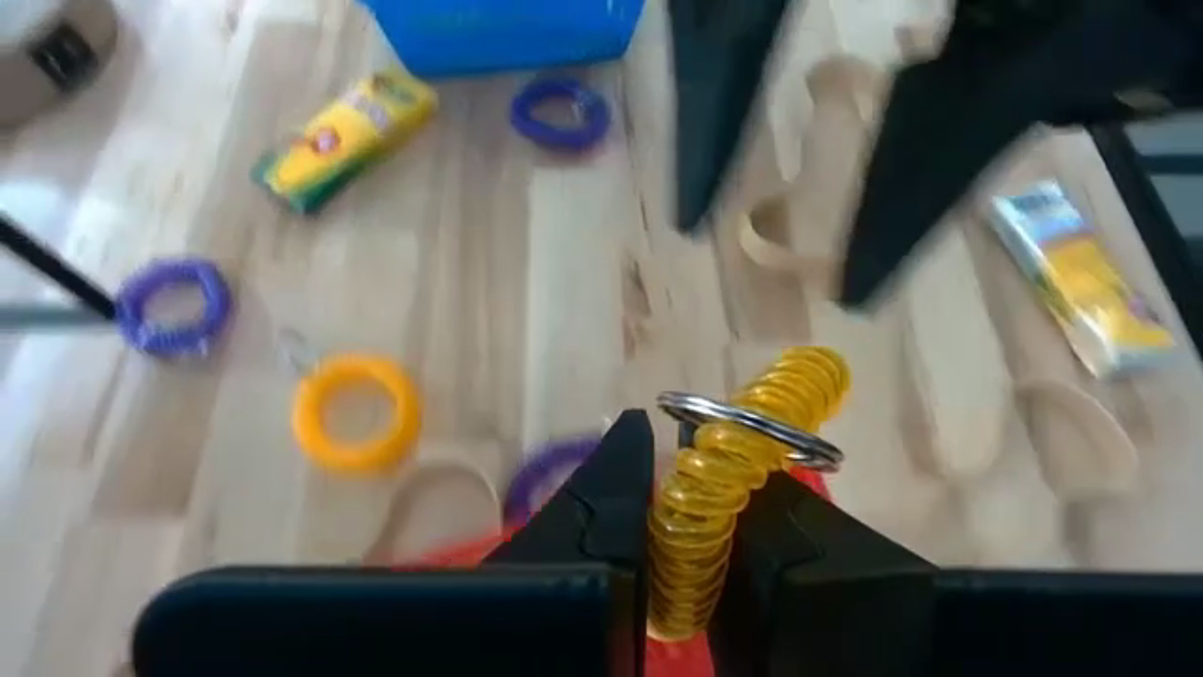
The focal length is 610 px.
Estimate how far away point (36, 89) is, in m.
0.32
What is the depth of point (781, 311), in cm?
28.7
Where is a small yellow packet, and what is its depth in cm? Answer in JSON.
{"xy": [1117, 335], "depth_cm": 26.3}
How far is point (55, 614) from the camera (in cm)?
22.3
